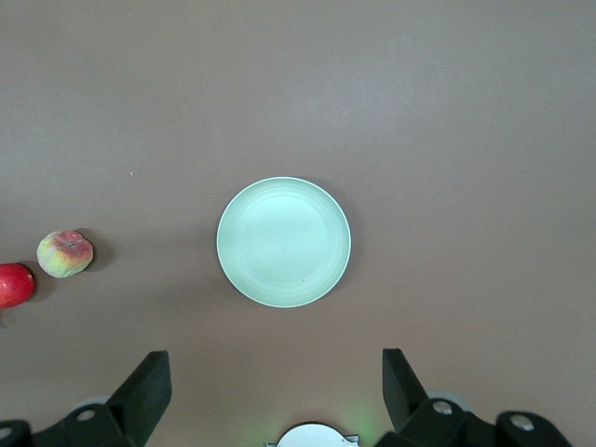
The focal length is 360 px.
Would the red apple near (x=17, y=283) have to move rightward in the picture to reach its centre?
yes
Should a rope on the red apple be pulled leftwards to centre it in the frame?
no
